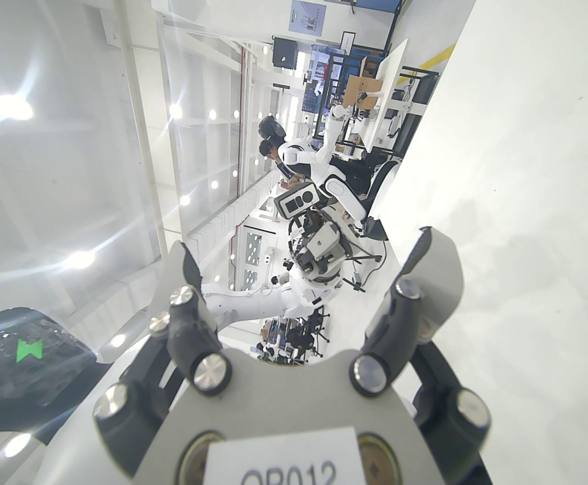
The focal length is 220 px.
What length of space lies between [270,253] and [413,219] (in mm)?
5431

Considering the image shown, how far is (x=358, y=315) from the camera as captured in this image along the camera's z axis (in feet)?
8.770

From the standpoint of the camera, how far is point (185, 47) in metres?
3.350

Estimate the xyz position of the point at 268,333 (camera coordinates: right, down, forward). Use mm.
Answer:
(-602, 2162, 4345)

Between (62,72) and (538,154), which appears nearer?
(538,154)

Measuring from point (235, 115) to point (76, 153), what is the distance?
3.346 m

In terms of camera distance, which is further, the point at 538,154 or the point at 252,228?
the point at 252,228

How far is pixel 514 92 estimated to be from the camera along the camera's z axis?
24.7cm

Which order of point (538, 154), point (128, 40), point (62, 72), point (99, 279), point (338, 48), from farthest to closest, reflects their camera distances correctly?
1. point (338, 48)
2. point (99, 279)
3. point (128, 40)
4. point (62, 72)
5. point (538, 154)

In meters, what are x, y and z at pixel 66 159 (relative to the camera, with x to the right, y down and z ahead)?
(-2.764, -0.859, 2.407)

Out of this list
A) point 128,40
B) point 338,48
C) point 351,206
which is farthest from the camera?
point 338,48

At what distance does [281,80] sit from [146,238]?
4.729 m

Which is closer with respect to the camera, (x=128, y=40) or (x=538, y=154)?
(x=538, y=154)

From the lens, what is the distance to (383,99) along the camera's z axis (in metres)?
1.291

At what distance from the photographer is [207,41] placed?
3844mm

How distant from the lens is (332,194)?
6.071 ft

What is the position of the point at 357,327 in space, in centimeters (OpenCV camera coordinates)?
(76.6, 122.8, 264.6)

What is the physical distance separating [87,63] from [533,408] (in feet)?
13.472

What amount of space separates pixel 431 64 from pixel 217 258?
5.626 meters

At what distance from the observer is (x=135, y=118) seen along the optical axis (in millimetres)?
3055

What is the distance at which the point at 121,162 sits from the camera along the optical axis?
3046 millimetres

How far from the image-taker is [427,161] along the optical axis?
41.1cm

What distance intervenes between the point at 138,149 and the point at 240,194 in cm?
274.6
